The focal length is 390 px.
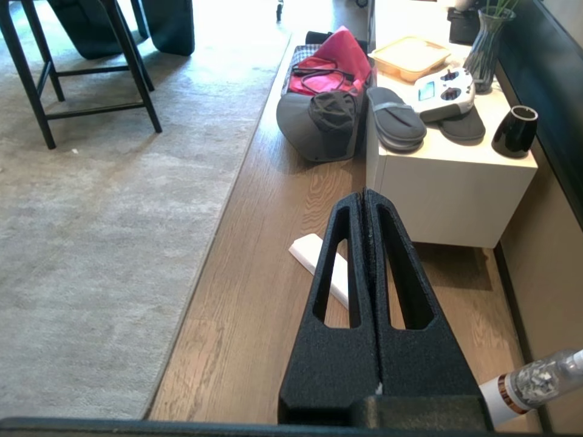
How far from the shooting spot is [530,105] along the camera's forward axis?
1047 mm

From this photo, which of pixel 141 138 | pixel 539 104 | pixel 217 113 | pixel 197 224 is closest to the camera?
pixel 539 104

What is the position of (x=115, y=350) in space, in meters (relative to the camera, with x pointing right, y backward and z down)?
(-0.429, -1.004, 0.324)

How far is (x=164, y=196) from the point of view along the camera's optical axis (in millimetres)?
1387

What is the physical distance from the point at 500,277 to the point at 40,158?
1.66 metres

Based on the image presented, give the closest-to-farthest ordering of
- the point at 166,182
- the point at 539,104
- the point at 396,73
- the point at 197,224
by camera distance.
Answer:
the point at 539,104
the point at 396,73
the point at 197,224
the point at 166,182

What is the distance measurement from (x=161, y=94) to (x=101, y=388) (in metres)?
1.34

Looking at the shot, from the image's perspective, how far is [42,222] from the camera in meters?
1.31

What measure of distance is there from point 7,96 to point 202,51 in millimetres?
916

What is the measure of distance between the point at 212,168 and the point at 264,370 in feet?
2.63

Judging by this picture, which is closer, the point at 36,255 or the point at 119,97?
the point at 36,255

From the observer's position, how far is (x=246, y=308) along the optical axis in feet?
3.54

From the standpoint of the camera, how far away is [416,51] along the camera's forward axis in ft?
3.93

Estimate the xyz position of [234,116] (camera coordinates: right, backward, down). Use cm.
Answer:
(-24.4, -174.2, -44.3)

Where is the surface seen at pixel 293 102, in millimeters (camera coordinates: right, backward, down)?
(7, -1448, -427)

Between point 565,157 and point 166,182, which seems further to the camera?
point 166,182

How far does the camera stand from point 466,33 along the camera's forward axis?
1.37m

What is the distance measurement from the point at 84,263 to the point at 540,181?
4.205 feet

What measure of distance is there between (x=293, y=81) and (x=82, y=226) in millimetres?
961

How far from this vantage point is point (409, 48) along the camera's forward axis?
1210 millimetres

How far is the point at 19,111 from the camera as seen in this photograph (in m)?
1.77

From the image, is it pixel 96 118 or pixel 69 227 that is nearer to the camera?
pixel 69 227

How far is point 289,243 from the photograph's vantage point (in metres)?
1.24
